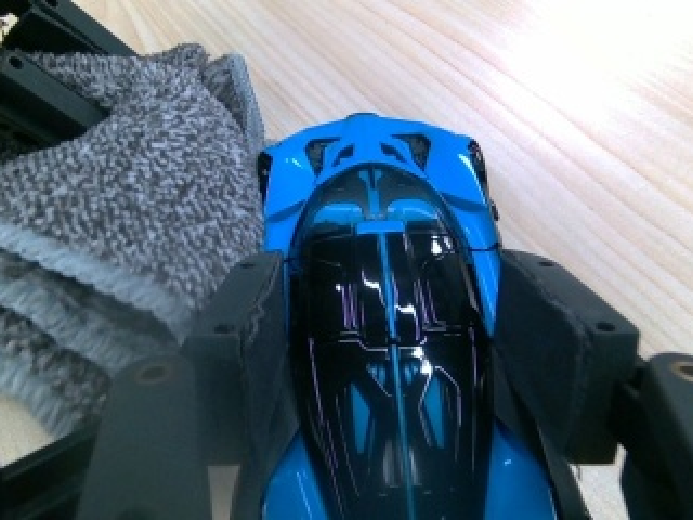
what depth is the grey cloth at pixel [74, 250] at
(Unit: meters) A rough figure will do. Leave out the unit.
0.09
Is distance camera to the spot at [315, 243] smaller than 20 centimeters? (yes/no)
yes
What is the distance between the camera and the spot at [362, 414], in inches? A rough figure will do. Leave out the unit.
3
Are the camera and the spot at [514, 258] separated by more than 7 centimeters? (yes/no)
yes
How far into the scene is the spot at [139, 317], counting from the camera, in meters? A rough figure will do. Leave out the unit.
0.10
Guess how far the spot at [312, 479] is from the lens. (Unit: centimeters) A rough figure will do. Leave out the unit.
8
